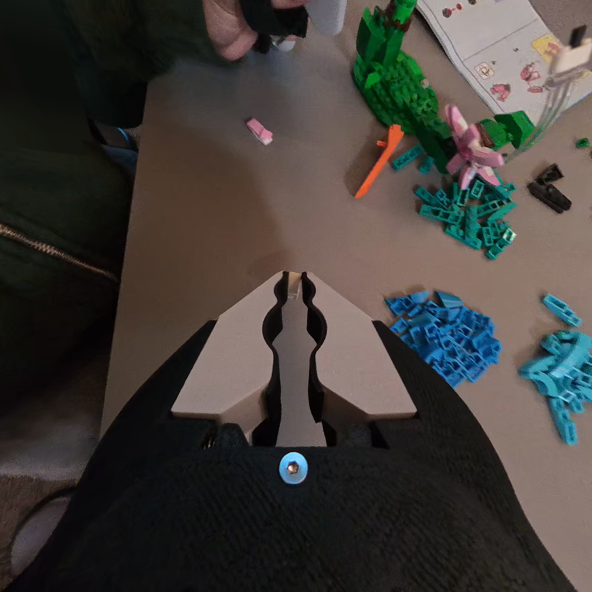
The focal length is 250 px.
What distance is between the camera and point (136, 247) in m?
0.184

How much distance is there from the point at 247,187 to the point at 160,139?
0.080m

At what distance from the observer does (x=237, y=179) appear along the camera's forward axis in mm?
201

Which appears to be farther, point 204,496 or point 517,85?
point 517,85

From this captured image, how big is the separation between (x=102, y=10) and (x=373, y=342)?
0.852ft

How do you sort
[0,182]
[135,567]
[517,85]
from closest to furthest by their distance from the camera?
1. [135,567]
2. [0,182]
3. [517,85]

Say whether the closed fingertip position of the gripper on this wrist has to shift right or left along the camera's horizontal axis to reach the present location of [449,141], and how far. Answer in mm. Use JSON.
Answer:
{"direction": "right", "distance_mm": 128}

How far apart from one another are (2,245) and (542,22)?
20.81 inches

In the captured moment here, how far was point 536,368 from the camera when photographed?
0.189m

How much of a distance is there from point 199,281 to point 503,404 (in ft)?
0.815

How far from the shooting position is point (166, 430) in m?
0.061

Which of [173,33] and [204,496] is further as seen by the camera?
[173,33]

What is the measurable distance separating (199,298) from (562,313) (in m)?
0.288

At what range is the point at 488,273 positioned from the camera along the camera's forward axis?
8.20 inches

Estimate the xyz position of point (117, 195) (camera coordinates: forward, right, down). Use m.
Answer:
(0.223, -0.161, -0.090)

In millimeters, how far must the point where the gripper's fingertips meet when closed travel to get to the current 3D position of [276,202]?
80

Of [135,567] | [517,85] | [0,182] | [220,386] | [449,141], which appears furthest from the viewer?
[517,85]

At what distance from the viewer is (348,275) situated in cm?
19.7

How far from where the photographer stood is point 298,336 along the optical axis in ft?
0.605

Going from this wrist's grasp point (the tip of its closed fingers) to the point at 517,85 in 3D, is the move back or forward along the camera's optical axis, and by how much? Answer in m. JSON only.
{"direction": "forward", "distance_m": 0.093}

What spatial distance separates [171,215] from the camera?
0.191 metres

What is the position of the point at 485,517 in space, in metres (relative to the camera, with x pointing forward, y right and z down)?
(0.044, 0.034, 0.040)

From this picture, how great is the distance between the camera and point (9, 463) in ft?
0.831

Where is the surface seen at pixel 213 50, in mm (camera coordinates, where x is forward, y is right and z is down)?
(194, -65, -192)

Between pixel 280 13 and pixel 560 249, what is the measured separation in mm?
283

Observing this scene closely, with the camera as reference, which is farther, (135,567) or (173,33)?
(173,33)

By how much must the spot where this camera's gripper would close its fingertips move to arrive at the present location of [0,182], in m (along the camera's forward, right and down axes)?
(0.004, -0.187, -0.059)
